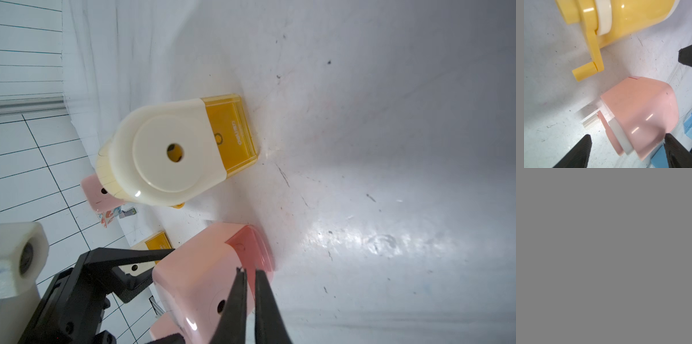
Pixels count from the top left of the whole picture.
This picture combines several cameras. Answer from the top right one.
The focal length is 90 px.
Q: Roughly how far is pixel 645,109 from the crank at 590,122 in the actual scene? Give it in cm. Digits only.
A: 9
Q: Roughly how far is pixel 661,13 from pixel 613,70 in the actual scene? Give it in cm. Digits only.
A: 8
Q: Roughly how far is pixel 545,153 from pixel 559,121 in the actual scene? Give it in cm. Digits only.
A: 4
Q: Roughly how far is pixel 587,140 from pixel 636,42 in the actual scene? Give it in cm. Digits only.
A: 14
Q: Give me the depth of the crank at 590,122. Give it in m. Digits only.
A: 0.14
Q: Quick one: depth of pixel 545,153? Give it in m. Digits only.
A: 0.13
